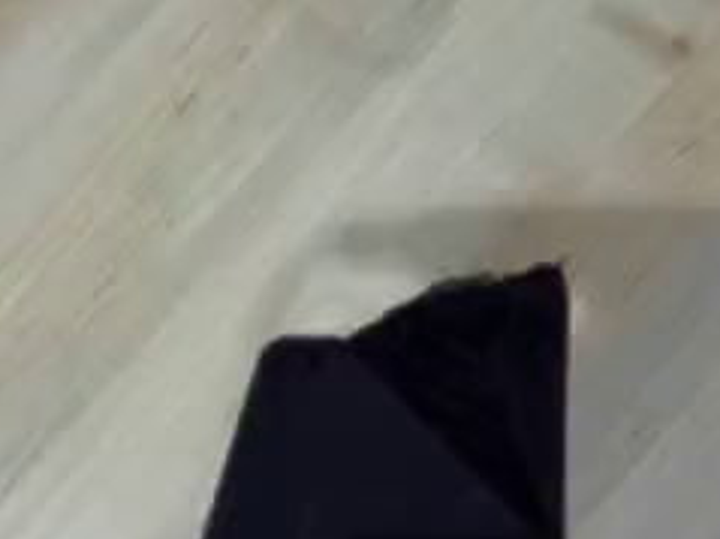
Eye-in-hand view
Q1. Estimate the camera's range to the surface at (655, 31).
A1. 44.6 centimeters

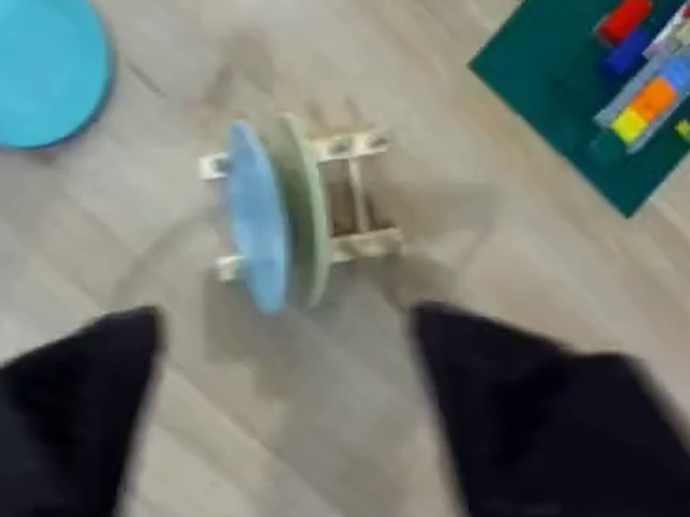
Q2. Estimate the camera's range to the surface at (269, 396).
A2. 48.1 centimeters

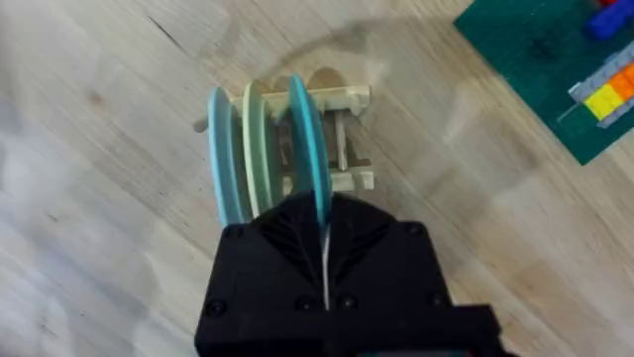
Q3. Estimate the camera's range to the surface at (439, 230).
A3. 32.6 centimeters

